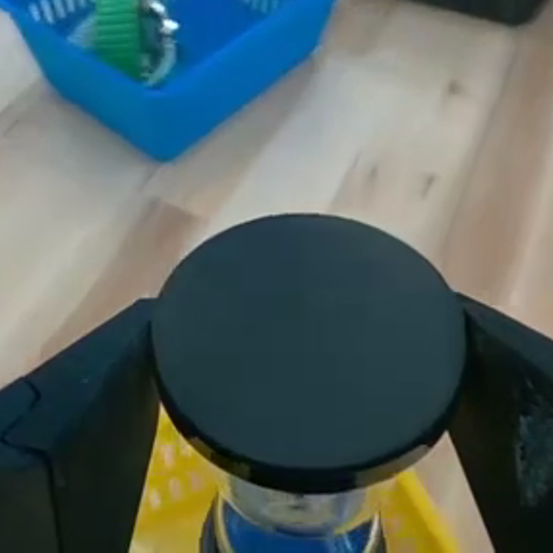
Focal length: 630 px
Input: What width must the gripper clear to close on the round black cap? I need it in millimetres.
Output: 44 mm
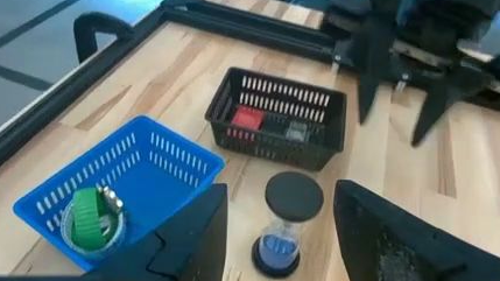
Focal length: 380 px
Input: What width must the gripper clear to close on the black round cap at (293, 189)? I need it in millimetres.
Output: 44 mm
